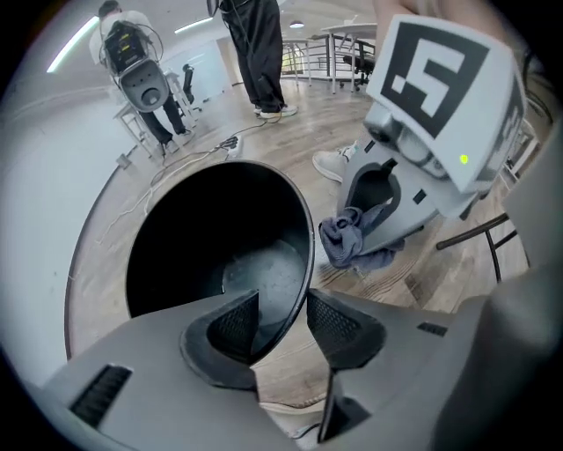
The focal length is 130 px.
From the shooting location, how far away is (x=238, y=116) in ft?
3.463

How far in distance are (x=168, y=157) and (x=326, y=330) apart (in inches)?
63.02

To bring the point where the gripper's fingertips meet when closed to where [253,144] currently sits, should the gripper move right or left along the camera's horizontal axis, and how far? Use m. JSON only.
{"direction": "left", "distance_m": 0.171}

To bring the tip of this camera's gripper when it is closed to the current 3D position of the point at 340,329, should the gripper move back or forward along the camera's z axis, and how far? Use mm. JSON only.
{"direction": "back", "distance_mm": 53}

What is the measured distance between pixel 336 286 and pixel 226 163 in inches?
12.73

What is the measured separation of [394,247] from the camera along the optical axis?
0.130 meters

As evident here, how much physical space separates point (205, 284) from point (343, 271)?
0.293 meters

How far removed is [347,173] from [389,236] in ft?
0.270

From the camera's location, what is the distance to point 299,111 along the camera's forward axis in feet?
2.838

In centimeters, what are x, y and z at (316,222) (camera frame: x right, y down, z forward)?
(9.9, -0.8, 38.2)

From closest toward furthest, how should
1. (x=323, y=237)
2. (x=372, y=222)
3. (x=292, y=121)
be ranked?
(x=372, y=222) < (x=323, y=237) < (x=292, y=121)

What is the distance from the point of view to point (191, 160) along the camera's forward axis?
2.469ft

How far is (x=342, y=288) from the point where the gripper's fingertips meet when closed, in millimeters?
237

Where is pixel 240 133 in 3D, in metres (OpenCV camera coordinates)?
(-0.294, -0.646, 0.806)

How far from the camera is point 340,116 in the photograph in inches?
28.53

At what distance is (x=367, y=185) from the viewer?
126 millimetres

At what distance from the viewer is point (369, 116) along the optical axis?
0.072 metres

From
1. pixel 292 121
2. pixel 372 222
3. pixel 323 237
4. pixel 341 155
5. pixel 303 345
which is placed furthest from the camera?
pixel 292 121

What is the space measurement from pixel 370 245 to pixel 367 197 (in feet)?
0.184

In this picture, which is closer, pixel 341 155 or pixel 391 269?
pixel 391 269

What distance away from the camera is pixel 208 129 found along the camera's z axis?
41.90 inches

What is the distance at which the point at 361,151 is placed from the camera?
0.377ft

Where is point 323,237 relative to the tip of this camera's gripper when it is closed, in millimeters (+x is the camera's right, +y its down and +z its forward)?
(40, -39, 43)

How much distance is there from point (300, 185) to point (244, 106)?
5.453 feet

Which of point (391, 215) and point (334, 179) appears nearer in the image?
point (391, 215)

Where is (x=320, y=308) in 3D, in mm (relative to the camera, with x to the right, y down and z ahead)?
(25, 55, 76)

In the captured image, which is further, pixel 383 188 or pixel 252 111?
pixel 252 111
